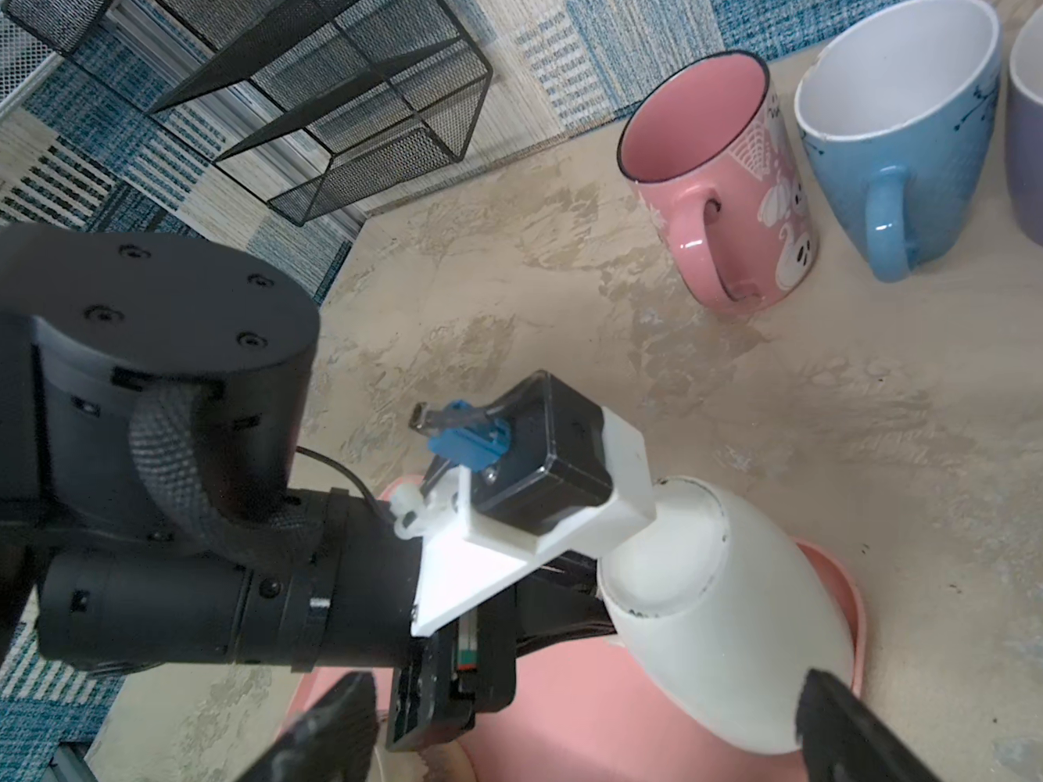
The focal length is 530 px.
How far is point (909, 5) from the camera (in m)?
0.249
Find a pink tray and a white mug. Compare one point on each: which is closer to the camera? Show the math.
Pink tray: pixel (593, 763), depth ≈ 27.4 cm
White mug: pixel (724, 611), depth ≈ 16.9 cm
Compare the depths: 16.9 < 27.4
Answer: white mug
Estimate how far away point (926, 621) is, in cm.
22.8
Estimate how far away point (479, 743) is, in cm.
31.4
